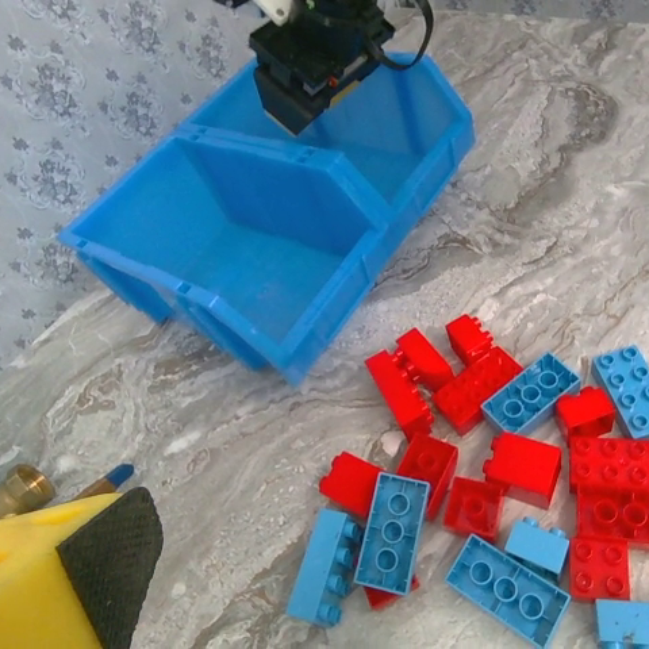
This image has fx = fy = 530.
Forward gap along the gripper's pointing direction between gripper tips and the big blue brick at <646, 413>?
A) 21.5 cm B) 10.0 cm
A)
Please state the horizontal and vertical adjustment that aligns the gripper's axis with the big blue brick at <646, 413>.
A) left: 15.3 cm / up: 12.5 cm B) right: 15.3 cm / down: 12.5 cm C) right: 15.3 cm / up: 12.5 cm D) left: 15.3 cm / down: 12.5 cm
B)
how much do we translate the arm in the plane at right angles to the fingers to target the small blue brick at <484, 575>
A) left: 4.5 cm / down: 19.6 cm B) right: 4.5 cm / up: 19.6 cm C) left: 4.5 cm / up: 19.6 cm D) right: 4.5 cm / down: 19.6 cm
D)
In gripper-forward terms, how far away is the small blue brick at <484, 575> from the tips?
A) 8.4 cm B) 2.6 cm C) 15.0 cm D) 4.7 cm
C)
